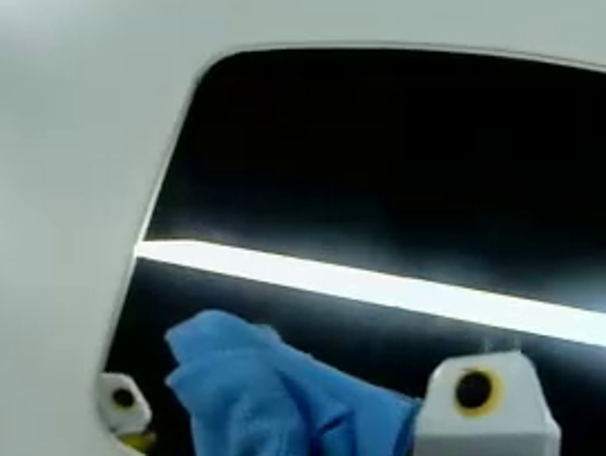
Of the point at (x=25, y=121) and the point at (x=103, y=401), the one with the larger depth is the point at (x=25, y=121).
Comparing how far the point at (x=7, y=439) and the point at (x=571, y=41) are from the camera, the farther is the point at (x=7, y=439).
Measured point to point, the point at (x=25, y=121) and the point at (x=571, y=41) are 281 mm apart.
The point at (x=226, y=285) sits 153 mm from the camera.
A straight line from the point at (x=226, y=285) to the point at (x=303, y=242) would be 29 mm long.
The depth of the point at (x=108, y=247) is 184 mm.
